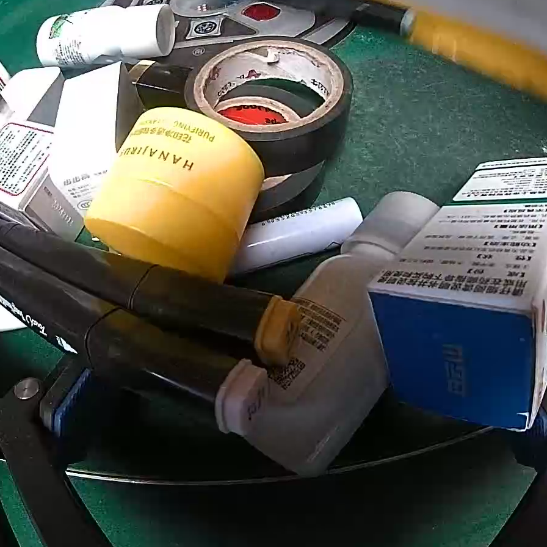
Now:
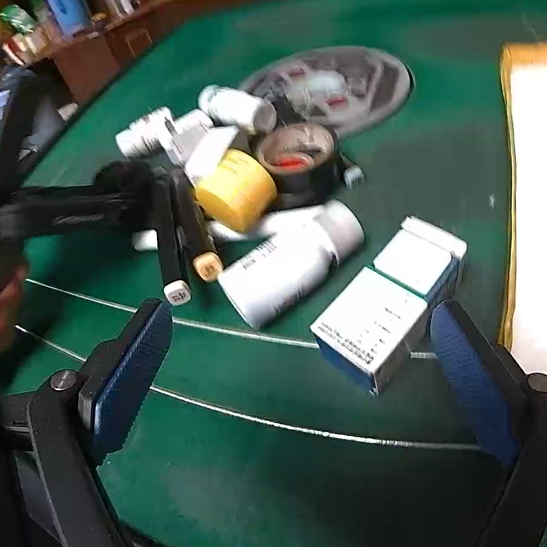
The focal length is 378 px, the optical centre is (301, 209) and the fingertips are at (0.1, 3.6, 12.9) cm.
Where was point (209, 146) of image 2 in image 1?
[86, 112]
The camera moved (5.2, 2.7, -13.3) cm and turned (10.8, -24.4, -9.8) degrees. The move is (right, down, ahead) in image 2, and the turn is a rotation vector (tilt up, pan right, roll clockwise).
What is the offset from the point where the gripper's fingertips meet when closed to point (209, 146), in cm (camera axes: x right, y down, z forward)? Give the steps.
Same point in image 1: (86, 112)
Lens distortion: too large to triangulate
Estimated depth ≈ 26.8 cm
Right of the camera ≈ -6.7 cm
Down from the camera ≈ -4.6 cm
Offset = (right, down, depth) − fingertips = (-6.7, -4.6, 26.8) − (0.1, 3.6, 12.9) = (-6.8, -8.2, 13.9) cm
Is that point where the fingertips would close? no
